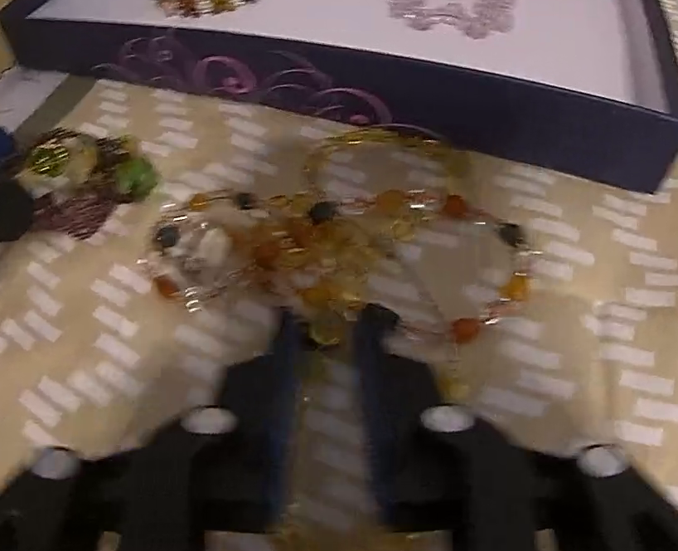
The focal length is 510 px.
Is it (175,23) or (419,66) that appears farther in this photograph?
(175,23)

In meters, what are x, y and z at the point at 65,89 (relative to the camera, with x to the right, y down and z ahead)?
(-0.129, -0.083, 0.202)

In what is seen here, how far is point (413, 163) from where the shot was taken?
6.43 inches

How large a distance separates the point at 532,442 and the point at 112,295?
0.124 meters

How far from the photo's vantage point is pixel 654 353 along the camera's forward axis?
120mm

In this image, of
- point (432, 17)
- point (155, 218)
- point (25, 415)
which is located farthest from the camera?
point (432, 17)

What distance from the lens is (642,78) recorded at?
0.547ft

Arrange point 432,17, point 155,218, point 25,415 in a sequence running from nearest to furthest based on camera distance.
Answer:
point 25,415
point 155,218
point 432,17

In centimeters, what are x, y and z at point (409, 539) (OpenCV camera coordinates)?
(1.6, 6.2, 10.6)

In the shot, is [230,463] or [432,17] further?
[432,17]

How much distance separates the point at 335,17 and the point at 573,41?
11.0cm

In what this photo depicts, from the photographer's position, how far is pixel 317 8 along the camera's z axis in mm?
215

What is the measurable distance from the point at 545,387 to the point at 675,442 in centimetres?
4.1

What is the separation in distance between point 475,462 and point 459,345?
0.057m

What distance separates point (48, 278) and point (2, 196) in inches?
1.44

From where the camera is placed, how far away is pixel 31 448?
4.67 inches

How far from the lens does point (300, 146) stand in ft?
0.561

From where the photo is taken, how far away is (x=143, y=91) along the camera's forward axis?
0.640ft

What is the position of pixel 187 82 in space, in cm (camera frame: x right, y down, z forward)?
(-5.9, -7.4, 18.2)

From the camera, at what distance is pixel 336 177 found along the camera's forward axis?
162mm

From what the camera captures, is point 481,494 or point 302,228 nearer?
point 481,494

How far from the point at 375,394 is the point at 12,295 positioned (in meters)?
0.126

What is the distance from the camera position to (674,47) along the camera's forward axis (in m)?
0.141
